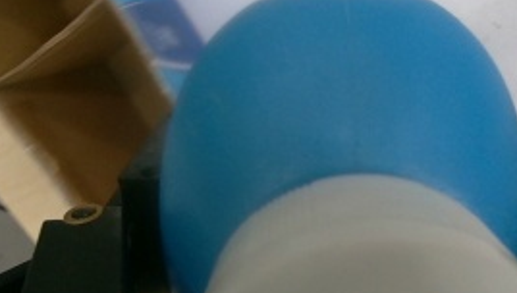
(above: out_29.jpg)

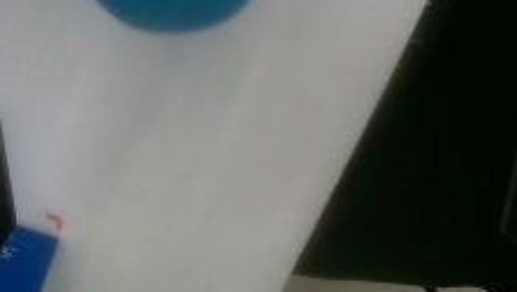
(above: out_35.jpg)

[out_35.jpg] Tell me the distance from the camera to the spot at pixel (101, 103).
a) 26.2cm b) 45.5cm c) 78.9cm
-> a)
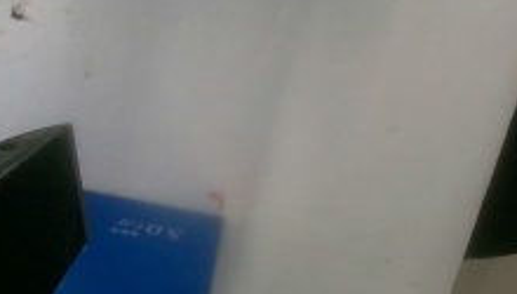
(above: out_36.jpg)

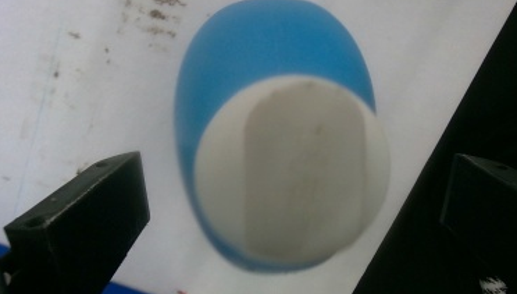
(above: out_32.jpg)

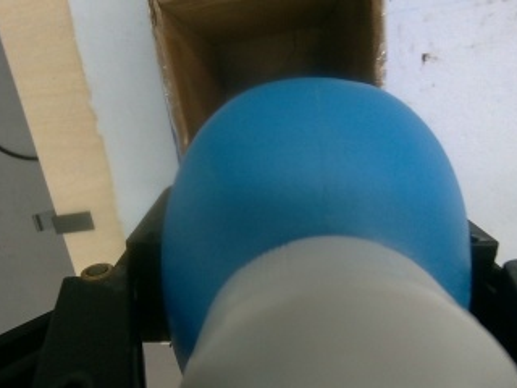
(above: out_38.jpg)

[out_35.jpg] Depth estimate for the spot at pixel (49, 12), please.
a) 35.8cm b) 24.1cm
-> b)
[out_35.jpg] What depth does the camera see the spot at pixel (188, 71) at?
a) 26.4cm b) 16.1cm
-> a)
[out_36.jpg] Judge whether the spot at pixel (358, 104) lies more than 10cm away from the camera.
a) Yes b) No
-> a)
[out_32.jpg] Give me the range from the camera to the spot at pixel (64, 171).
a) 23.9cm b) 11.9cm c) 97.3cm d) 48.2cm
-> a)
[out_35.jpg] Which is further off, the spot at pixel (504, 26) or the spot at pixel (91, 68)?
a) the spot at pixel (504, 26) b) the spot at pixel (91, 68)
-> a)
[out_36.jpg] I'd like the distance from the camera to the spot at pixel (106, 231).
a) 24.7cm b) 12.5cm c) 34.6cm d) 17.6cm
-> a)
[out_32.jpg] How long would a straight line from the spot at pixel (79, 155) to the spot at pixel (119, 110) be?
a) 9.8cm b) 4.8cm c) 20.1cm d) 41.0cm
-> b)
